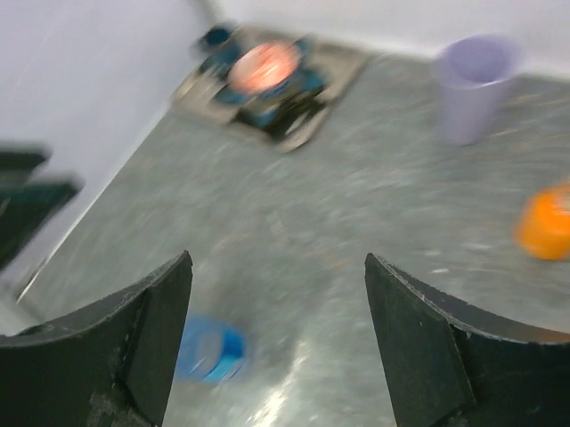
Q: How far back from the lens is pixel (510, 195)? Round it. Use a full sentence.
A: The estimated depth of pixel (510, 195) from the camera is 18 in.
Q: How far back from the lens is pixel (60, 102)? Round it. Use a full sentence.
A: The estimated depth of pixel (60, 102) from the camera is 25 in.
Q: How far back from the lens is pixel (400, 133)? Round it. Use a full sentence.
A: The estimated depth of pixel (400, 133) from the camera is 21 in.
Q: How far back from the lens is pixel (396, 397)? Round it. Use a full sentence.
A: The estimated depth of pixel (396, 397) from the camera is 4 in.
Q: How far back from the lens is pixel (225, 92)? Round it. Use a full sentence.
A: The estimated depth of pixel (225, 92) from the camera is 25 in.
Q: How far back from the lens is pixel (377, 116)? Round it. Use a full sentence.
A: The estimated depth of pixel (377, 116) from the camera is 23 in.
